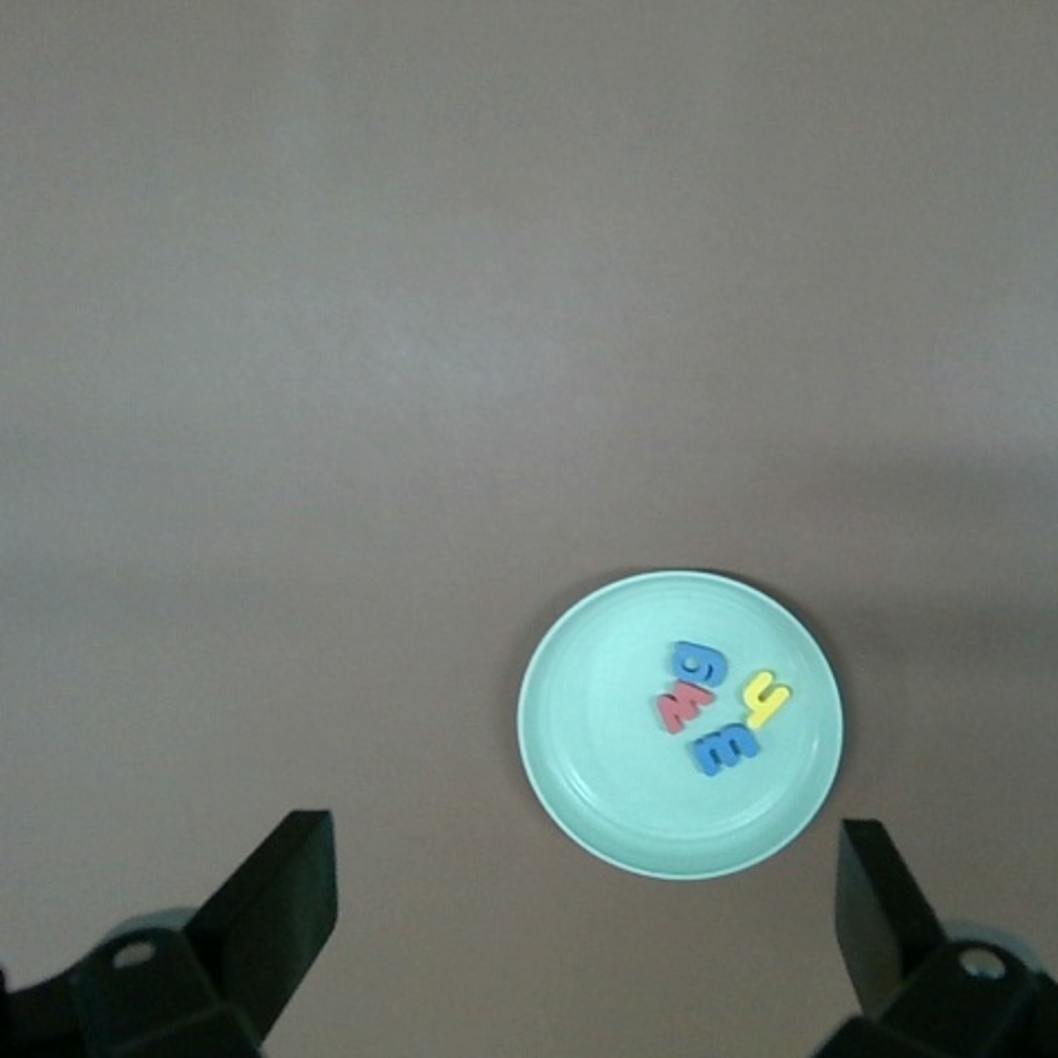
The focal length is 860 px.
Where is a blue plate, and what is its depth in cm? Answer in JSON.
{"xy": [666, 805], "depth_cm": 55.7}
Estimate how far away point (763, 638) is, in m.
0.538
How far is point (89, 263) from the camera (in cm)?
53.6
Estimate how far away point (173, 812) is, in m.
0.584
